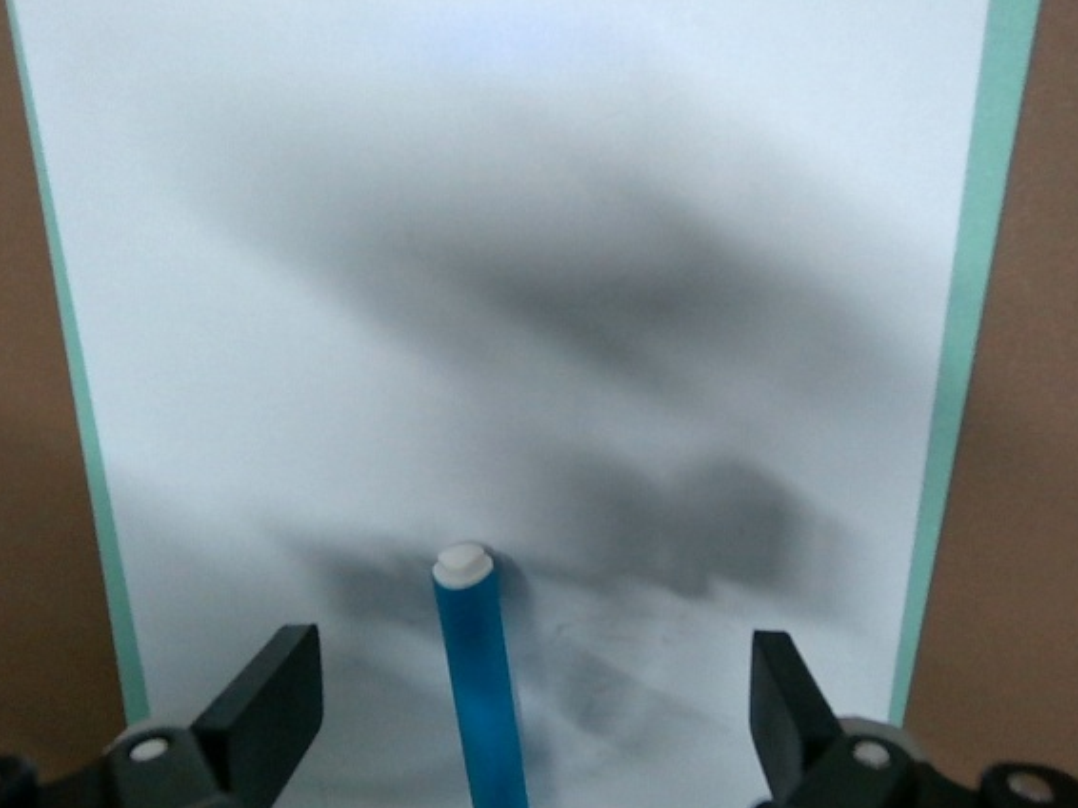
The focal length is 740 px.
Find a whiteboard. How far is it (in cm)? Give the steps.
Location: (549, 302)
Edges: (73, 377), (966, 377)
Span in the image = 966 - 73 = 893 px
Actual span ~ 22.3 cm
Distance = focal length * actual span / span in the image = 740 * 22.3 / 893 = 18.5 cm
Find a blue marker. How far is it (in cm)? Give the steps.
Location: (479, 683)
Edges: (454, 694), (511, 687)
Span in the image = sqrt((511 - 454)**2 + (694 - 687)**2) = 57 px
Actual span ~ 1.5 cm
Distance = focal length * actual span / span in the image = 740 * 1.5 / 57 = 19.5 cm
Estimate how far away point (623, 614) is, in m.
0.20
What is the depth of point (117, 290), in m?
0.18
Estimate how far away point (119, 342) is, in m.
0.18
